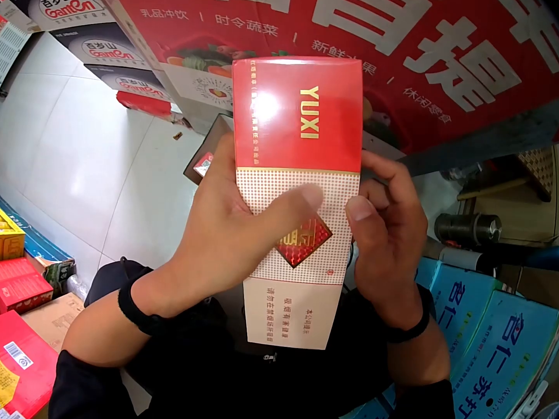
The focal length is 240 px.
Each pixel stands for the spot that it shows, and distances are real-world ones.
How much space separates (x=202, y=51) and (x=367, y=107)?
21.8cm

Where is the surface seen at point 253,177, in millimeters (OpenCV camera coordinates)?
(-18, -23, 168)

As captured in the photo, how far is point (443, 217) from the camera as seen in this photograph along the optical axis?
751 millimetres

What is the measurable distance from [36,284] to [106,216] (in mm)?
351

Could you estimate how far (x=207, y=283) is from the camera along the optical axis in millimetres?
160

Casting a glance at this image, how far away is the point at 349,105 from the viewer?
0.459ft

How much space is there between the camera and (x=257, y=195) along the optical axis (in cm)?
17.1

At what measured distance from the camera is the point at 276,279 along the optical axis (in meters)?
0.20

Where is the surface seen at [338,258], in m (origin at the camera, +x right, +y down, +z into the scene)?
(0.047, 0.038, 0.181)

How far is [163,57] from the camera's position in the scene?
0.28m

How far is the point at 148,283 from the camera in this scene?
0.558 ft

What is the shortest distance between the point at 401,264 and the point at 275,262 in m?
0.10

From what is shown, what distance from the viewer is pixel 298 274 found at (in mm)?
192

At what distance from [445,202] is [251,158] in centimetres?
97.1

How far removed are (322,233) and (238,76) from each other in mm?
127

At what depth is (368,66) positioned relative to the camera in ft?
0.61

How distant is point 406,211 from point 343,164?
0.206 ft

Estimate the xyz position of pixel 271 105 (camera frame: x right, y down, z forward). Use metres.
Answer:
(-0.004, -0.069, 0.147)
